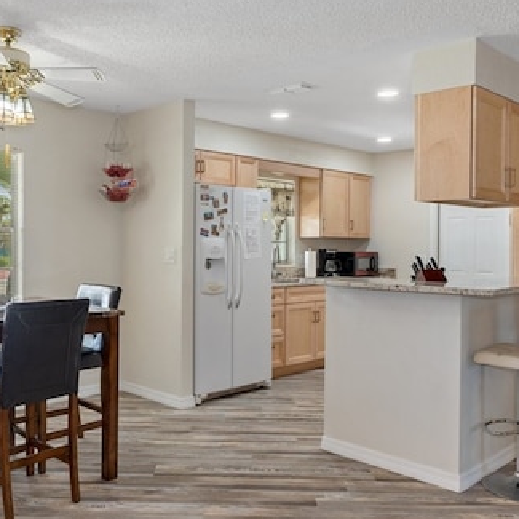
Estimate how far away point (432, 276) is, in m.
3.38
